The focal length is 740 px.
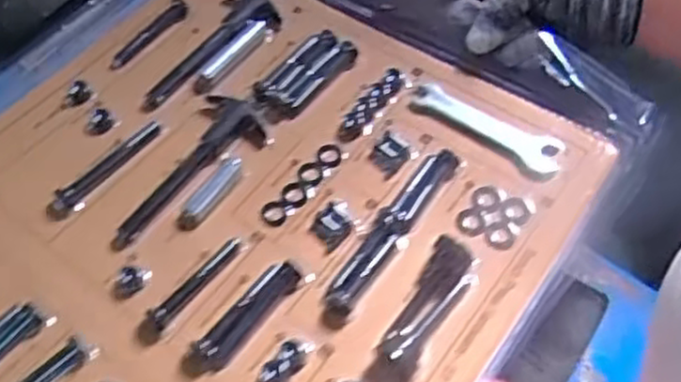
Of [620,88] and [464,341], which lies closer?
[464,341]

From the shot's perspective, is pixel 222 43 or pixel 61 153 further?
pixel 222 43

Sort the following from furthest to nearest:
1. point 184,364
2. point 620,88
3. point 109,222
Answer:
point 620,88 > point 109,222 > point 184,364

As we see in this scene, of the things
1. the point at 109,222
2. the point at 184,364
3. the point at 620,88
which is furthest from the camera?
the point at 620,88

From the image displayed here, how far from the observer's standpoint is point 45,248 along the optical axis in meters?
0.486

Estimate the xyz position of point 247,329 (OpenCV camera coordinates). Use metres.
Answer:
(-0.059, 0.087, 0.462)

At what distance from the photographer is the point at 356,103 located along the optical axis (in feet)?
1.791

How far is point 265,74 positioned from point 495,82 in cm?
17.6

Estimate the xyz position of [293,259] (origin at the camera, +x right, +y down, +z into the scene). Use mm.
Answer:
(-31, 45, 487)

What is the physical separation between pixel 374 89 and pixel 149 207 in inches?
7.38

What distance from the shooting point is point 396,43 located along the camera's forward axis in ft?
1.922

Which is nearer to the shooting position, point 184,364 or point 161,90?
point 184,364

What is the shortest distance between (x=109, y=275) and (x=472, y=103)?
288 mm

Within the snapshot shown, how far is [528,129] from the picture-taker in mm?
539

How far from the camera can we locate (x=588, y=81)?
0.556 meters

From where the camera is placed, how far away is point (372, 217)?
1.655ft

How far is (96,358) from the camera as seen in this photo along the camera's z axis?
448 mm

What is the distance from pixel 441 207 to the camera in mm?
509

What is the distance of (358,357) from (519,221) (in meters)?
0.146

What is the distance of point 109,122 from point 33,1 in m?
0.141

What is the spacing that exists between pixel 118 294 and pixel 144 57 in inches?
8.11

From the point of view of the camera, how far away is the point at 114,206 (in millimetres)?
505

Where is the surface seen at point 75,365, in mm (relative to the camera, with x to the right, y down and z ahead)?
(-162, 107, 443)
